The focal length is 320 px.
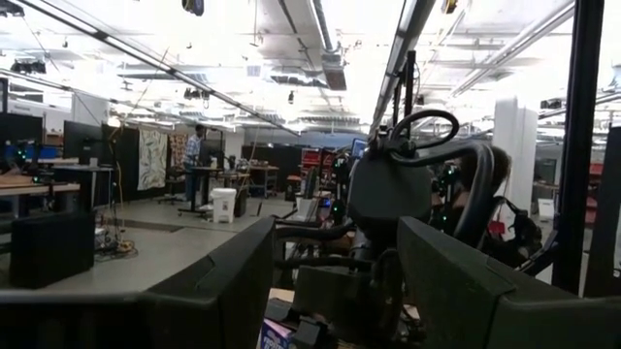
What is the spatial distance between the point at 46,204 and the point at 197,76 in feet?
10.25

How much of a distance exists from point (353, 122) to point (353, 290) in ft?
18.37

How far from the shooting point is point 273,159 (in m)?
5.95

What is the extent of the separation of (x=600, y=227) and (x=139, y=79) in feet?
21.54

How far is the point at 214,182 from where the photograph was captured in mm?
6179

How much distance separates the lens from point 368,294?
0.716ft

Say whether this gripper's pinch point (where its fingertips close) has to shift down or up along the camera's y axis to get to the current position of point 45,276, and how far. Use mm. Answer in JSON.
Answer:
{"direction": "down", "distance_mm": 867}

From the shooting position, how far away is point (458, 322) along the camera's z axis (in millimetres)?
71

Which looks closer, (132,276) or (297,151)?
(132,276)

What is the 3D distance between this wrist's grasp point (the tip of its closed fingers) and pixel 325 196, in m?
2.03

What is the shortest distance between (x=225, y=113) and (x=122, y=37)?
193.1 centimetres

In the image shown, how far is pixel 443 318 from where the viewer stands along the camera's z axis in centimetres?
7.7

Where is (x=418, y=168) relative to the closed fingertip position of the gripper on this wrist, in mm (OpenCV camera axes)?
(70, -26, 127)

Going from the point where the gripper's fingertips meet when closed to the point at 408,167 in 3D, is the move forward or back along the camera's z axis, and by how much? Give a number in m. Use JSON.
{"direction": "forward", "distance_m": 0.129}

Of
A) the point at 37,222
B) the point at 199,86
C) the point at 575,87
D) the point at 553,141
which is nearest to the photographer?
the point at 575,87

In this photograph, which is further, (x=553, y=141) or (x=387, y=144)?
(x=553, y=141)

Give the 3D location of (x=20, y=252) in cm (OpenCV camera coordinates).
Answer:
(-252.3, 65.3, 268.9)

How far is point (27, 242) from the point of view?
8.801 ft

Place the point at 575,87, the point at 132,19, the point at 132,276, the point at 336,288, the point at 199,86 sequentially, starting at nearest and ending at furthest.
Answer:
the point at 336,288
the point at 575,87
the point at 132,276
the point at 132,19
the point at 199,86

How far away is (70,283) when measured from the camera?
284.7 centimetres

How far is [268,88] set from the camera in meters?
5.73

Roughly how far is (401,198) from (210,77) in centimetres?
589.5

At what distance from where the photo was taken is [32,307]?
35mm

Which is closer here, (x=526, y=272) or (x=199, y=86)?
(x=526, y=272)

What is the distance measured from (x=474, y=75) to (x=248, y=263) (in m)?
5.26

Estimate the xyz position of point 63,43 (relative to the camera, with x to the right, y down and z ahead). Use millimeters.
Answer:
(-3826, -2060, 4771)

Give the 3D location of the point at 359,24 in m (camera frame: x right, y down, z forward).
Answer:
(0.551, -1.798, 3.686)
